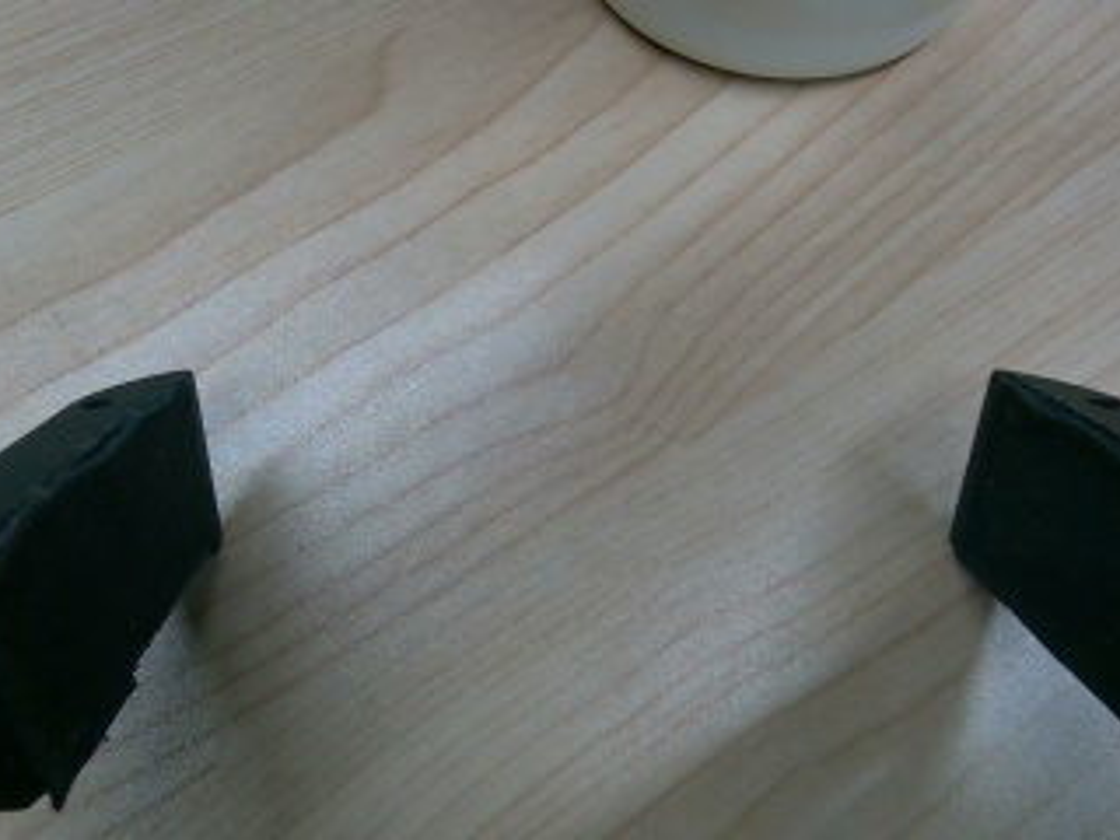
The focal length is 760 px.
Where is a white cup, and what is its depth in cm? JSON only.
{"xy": [785, 40], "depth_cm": 11.9}
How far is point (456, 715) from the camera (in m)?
0.09
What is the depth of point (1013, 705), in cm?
9.1
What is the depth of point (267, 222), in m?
0.12
